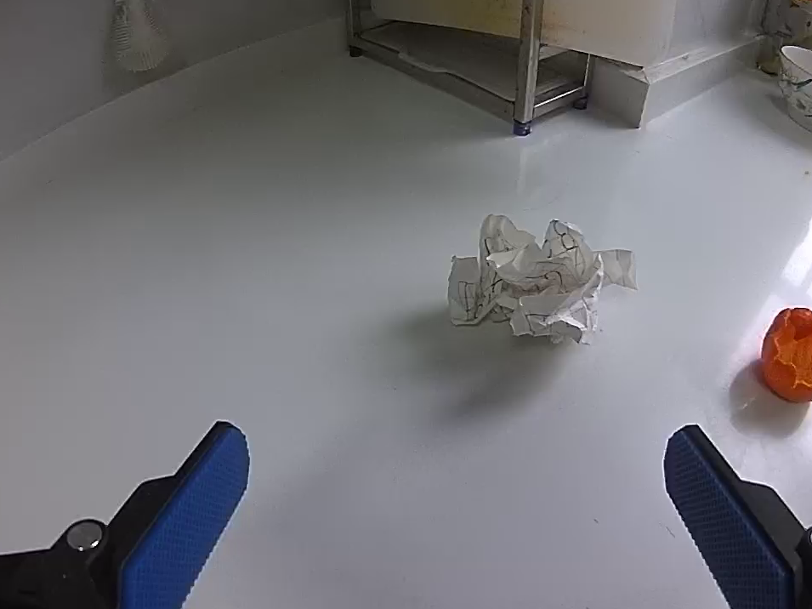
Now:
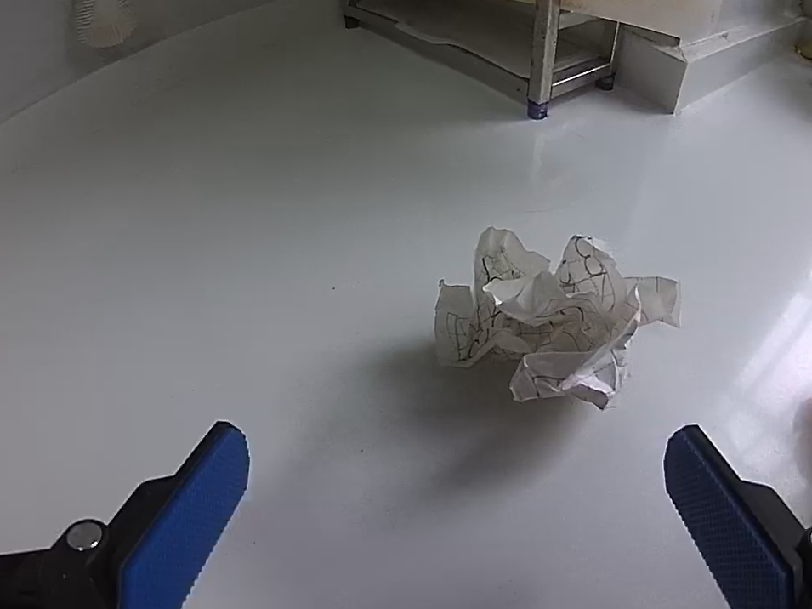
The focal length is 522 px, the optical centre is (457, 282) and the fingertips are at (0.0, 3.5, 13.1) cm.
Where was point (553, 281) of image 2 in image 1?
[539, 251]
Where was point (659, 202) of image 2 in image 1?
[626, 201]
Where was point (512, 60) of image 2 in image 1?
[499, 86]
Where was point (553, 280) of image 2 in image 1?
[539, 251]
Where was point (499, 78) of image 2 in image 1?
[488, 101]
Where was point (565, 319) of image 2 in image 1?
[548, 283]
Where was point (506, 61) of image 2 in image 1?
[494, 87]
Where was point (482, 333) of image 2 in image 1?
[485, 298]
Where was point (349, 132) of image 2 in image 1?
[362, 148]
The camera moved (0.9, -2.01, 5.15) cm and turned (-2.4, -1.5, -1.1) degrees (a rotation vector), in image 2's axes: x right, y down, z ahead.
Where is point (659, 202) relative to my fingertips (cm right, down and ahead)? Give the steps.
Same point in image 1: (626, 201)
Lens distortion: small
With the camera's turn undone = (626, 201) rotated by (2.4, 1.5, 1.1) degrees = (644, 181)
Parallax in y = 181 - 202 = -21 px
Pixels from centre = 181 - 282 = -101 px
Depth = (focal length * move down - pixels from centre * move ahead) / parallax = (522 * (-2.01) - (-101) * 5.15) / (-21) = (-1049.22 - (-520.15)) / (-21) = -529.07 / (-21) = 25.2 cm
Right of the camera: about 10.4 cm
Down from the camera: about -4.1 cm
From the fingertips = (right, down, depth) - fingertips = (10.4, -4.1, 25.2) - (0.0, 3.5, 13.1) = (10.4, -7.6, 12.1) cm
Between the fingers? no
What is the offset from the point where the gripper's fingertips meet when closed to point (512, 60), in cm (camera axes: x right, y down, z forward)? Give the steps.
Same point in image 1: (499, 86)
Lens distortion: small
With the camera's turn undone = (499, 86) rotated by (2.4, 1.5, 1.1) degrees = (518, 61)
Parallax in x = 518 - 512 = 6 px, too small to triangulate
Depth by eye: about 29.6 cm
Right of the camera: about 3.3 cm
Down from the camera: about -13.4 cm
From the fingertips = (right, down, depth) - fingertips = (3.3, -13.4, 29.6) - (0.0, 3.5, 13.1) = (3.3, -16.9, 16.5) cm
Between the fingers? no
